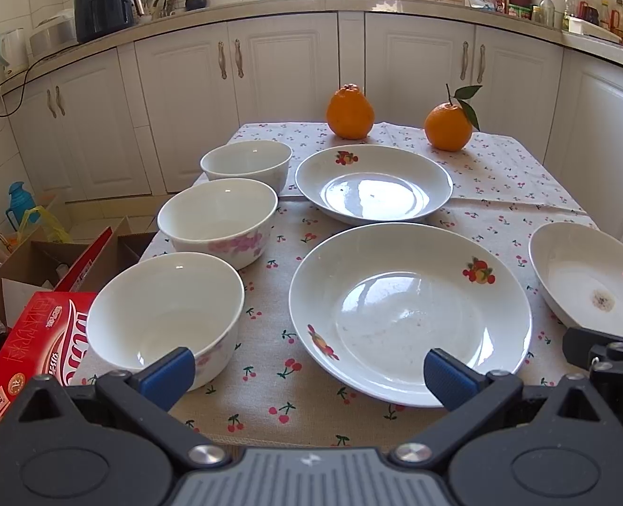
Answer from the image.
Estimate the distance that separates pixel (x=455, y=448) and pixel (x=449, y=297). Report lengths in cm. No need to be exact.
around 24 centimeters
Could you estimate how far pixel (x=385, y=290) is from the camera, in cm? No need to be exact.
around 29 centimeters
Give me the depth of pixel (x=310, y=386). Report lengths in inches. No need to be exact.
around 9 inches
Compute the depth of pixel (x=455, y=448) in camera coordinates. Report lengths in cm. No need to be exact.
around 6 centimeters
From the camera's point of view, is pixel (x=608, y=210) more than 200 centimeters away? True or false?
false
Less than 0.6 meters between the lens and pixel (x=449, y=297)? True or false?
true
